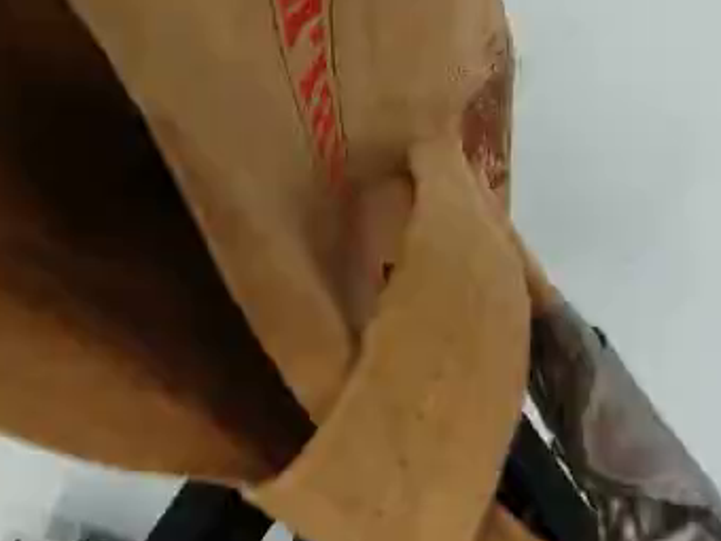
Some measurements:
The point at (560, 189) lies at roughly four hundred fifty-nine millimetres from the camera.
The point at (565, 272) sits four hundred ninety-eight millimetres from the camera.
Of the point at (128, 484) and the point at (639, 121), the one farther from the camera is the point at (128, 484).
